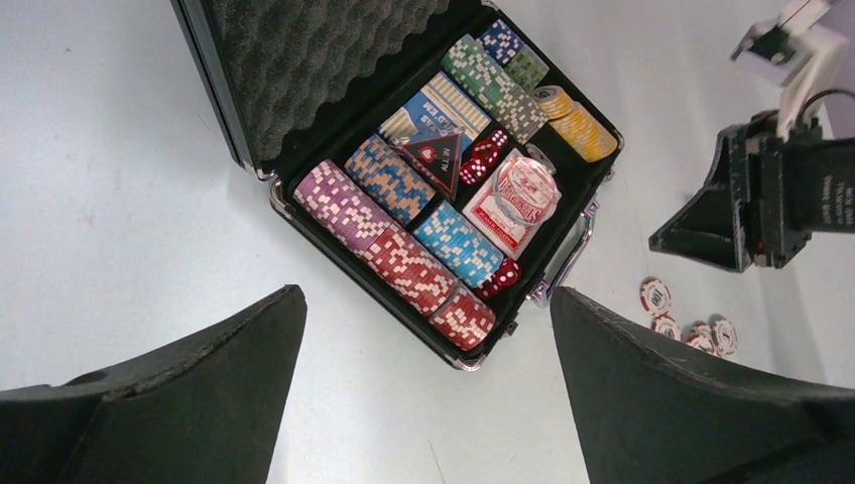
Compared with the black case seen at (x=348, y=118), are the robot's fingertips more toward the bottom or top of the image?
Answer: bottom
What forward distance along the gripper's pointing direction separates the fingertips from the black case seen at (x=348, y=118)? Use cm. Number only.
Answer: 20.6
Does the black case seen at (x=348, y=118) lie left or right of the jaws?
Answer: left
